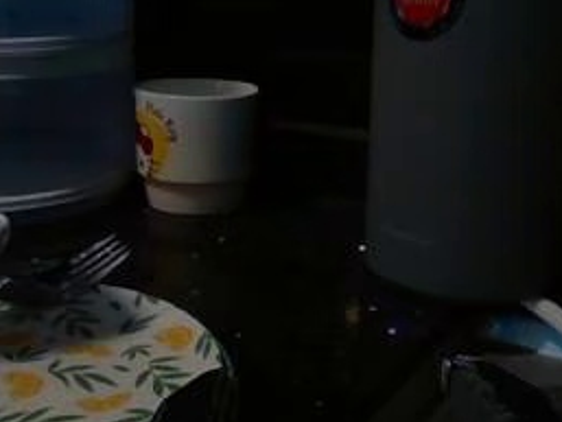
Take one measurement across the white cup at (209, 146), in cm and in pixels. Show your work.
Real span: about 7.7 cm
Endpoints: (136, 146), (252, 146)
Apparent span = 252 - 136 = 116 px
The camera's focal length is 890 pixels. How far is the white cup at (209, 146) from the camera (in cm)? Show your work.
Distance = focal length * real span / apparent span = 890 * 7.7 / 116 = 59.1 cm
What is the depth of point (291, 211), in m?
0.63
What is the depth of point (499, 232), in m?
0.47
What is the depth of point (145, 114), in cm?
57.8
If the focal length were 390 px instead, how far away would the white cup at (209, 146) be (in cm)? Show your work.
Distance = focal length * real span / apparent span = 390 * 7.7 / 116 = 25.9 cm
